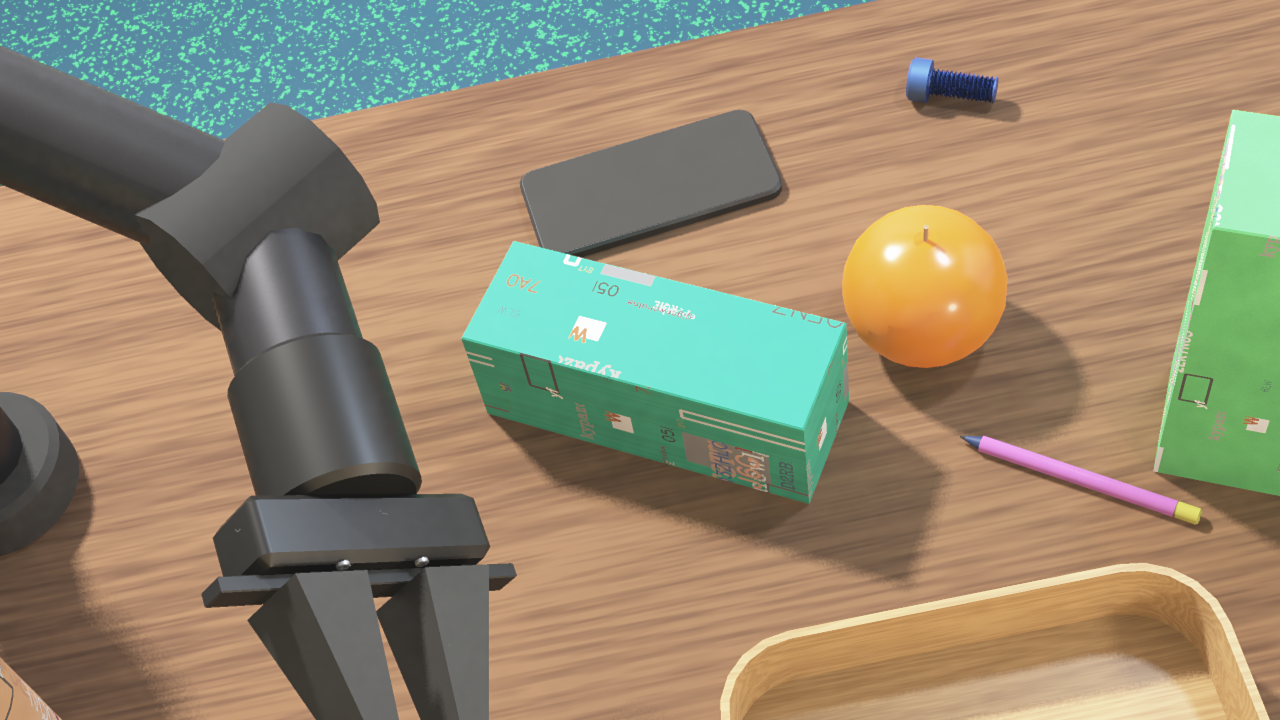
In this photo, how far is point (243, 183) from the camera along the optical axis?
0.660 m

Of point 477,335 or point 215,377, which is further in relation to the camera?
point 215,377

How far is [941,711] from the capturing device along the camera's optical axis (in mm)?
790

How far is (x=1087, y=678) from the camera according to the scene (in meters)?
0.791

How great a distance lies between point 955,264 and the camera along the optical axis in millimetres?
845

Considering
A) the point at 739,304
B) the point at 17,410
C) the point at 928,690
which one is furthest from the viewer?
the point at 17,410

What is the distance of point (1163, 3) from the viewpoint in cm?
102.7

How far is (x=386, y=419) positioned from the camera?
633 millimetres

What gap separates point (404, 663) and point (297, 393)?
0.346 ft

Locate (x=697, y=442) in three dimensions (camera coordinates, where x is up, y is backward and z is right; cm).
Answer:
(-4.1, -85.4, 2.8)

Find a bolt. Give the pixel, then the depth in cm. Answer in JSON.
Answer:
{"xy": [947, 83], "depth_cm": 98.9}

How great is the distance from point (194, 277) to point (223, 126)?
1624 millimetres

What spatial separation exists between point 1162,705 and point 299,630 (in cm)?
40.6

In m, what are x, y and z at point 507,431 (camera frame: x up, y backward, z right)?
(-0.038, -0.909, -0.070)

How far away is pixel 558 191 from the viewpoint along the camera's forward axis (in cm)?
98.9

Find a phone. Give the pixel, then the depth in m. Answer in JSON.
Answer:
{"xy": [651, 185], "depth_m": 0.983}

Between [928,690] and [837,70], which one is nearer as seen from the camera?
[928,690]

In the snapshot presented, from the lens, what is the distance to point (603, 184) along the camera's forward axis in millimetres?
988

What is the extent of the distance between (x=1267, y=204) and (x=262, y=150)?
401mm
